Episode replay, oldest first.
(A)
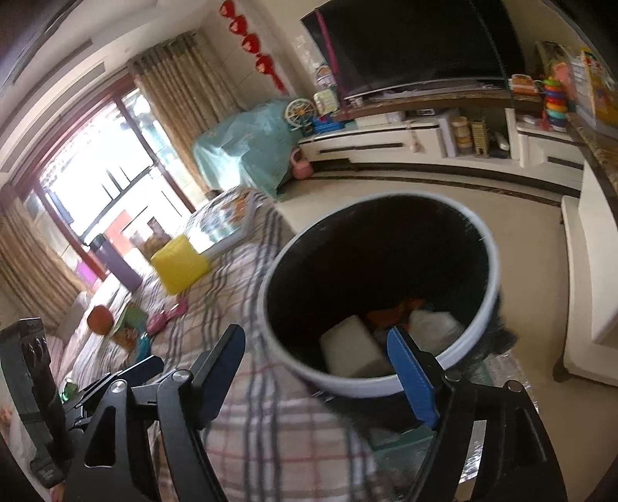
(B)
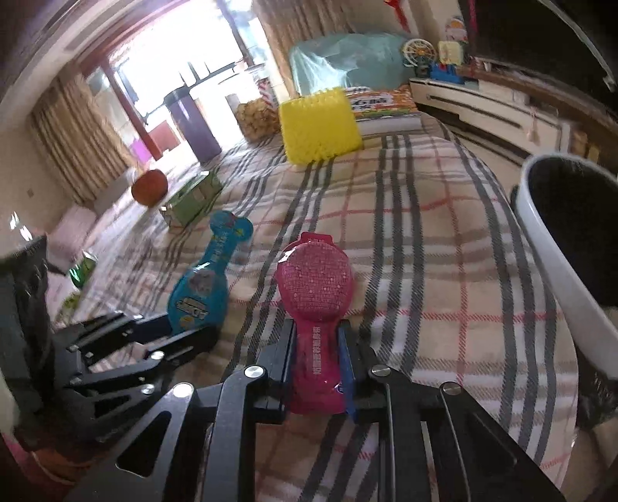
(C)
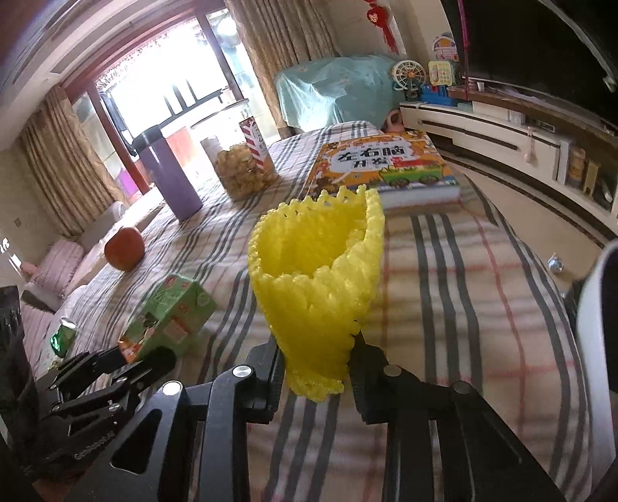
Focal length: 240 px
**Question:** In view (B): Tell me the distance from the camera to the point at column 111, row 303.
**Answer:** Roughly 0.24 metres from the viewpoint.

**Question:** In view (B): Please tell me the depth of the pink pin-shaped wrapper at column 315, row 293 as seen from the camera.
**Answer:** Its depth is about 0.12 metres.

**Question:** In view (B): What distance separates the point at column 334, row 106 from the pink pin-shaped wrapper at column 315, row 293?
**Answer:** It's about 0.20 metres.

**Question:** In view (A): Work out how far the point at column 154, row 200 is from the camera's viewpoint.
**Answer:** Close to 3.14 metres.

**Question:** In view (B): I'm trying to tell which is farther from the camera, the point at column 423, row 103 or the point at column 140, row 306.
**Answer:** The point at column 423, row 103 is farther.

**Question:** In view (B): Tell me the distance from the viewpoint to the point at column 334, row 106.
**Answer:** Its depth is about 0.20 metres.

